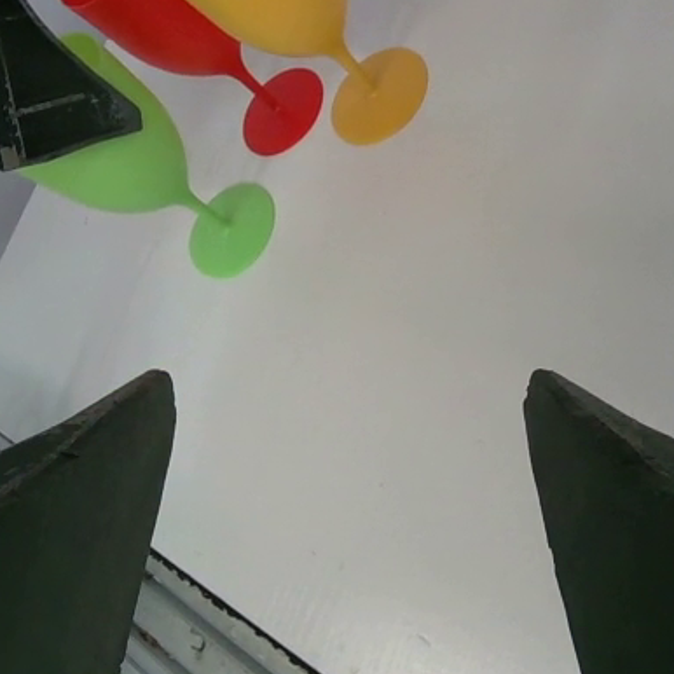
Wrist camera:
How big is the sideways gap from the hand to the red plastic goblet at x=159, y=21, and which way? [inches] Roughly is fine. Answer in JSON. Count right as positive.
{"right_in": -4}
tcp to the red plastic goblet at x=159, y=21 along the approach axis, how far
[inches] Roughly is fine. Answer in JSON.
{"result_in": 11}
